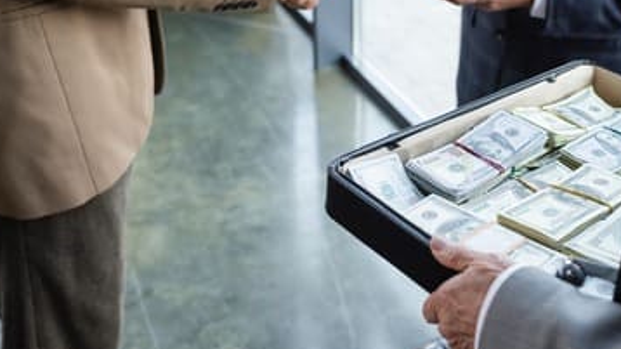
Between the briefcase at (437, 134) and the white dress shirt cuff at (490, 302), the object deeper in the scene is the briefcase.
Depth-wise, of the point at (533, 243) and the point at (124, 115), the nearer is the point at (533, 243).
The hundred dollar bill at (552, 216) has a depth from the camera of one hundred fifty-five centimetres.
